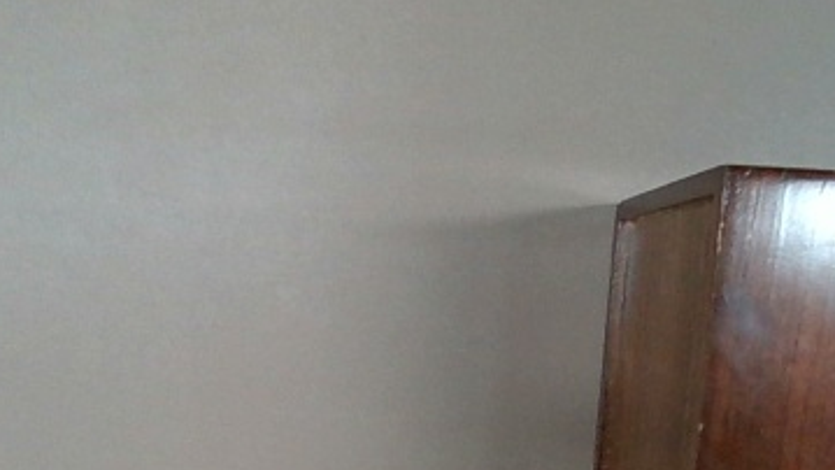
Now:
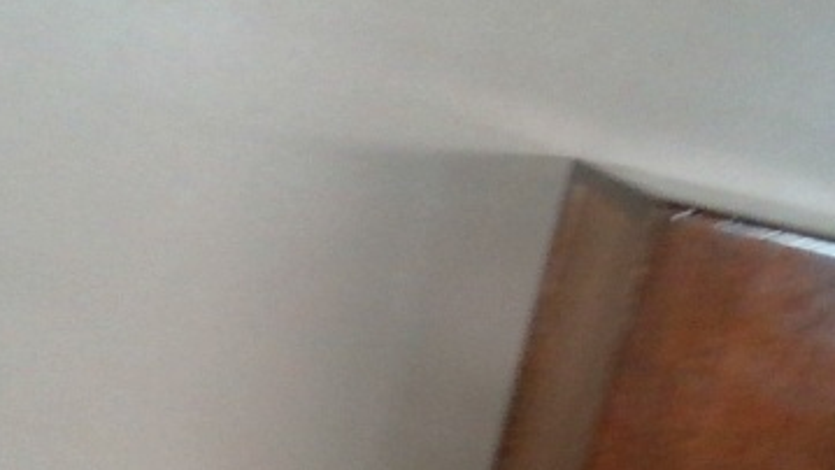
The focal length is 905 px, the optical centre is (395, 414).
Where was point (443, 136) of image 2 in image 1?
[500, 203]
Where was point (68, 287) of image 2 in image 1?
[184, 386]
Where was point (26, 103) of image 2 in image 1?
[138, 230]
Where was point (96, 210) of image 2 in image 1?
[205, 313]
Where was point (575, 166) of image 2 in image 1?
[620, 208]
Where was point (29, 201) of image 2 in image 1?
[144, 314]
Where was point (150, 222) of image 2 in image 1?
[253, 316]
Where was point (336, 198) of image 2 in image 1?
[414, 271]
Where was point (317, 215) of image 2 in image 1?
[400, 287]
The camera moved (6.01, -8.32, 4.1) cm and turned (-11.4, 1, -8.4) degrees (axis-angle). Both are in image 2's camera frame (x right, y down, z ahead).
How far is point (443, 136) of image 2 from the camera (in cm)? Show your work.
Match in image 1: (500, 203)
Lens distortion: small
Without the rotation = (500, 203) rotated by (11.4, -1, 8.4) degrees = (536, 21)
Disparity in y = 21 - 136 = -115 px
Pixels from centre = 21 - 414 = -393 px
Depth = (focal length * move down - pixels from centre * move ahead) / disparity = (905 * (-8.32) - (-393) * 4.1) / (-115) = (-7529.6 - (-1611.3)) / (-115) = -5918.3 / (-115) = 51.5 cm
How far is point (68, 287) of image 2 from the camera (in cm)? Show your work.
Match in image 1: (184, 386)
Lens distortion: small
Without the rotation = (184, 386) rotated by (11.4, -1, 8.4) degrees = (181, 169)
Disparity in y = 169 - 287 = -118 px
Pixels from centre = 169 - 414 = -245 px
Depth = (focal length * move down - pixels from centre * move ahead) / disparity = (905 * (-8.32) - (-245) * 4.1) / (-118) = (-7529.6 - (-1004.5)) / (-118) = -6525.1 / (-118) = 55.3 cm
